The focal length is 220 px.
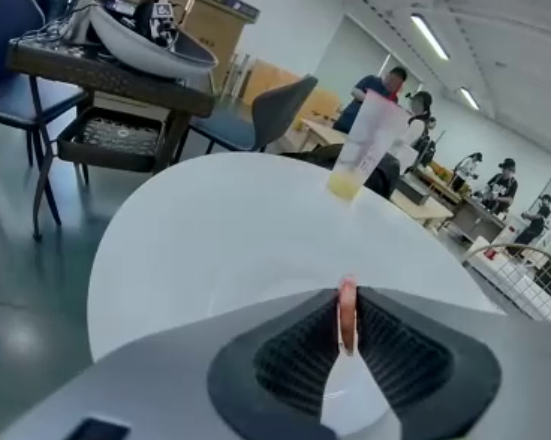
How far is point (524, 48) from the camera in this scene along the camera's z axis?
1044 mm

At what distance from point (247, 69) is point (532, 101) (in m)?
4.77

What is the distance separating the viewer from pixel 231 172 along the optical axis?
0.30m

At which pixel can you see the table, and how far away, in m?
(204, 231), 0.217 m

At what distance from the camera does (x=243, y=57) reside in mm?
2857

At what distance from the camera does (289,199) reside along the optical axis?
30.9cm

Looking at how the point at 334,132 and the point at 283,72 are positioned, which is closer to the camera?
the point at 334,132

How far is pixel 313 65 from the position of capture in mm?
3368

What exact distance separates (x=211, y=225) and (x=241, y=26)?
97.53 inches

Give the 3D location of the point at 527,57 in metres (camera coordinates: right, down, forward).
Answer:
(2.893, -1.849, 1.113)

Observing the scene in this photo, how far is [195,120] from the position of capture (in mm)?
992

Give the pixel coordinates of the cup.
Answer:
(363, 145)

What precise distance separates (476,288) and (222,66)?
2617mm

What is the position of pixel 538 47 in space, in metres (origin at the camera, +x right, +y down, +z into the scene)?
(2.698, -1.767, 0.860)

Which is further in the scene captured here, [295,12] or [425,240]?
[295,12]

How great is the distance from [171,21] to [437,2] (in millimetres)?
3039

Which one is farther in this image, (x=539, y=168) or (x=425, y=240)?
(x=539, y=168)

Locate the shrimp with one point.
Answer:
[348, 310]

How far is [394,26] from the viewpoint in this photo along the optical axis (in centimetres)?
275.7

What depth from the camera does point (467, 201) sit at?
7.891 ft
